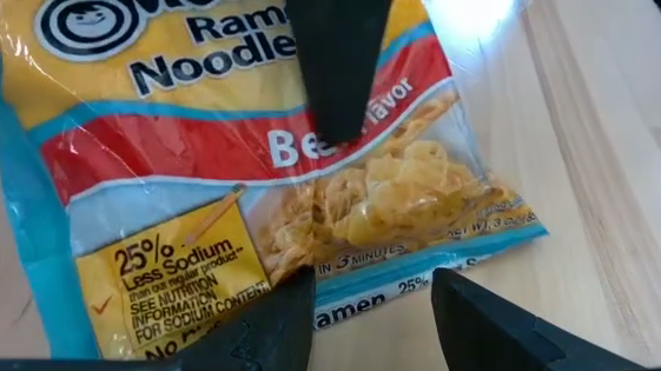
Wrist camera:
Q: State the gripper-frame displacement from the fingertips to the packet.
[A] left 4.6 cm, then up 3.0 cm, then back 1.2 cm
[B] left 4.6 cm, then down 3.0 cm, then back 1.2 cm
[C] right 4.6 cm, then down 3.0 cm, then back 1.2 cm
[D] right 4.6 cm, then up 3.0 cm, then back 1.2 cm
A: [A] left 4.6 cm, then up 3.0 cm, then back 1.2 cm
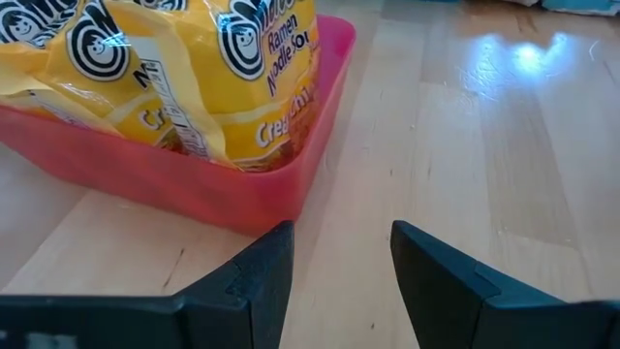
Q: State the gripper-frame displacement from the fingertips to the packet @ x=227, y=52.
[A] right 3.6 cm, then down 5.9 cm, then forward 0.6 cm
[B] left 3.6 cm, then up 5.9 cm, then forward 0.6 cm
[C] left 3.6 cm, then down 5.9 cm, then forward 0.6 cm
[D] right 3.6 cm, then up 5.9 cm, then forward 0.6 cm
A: [B] left 3.6 cm, then up 5.9 cm, then forward 0.6 cm
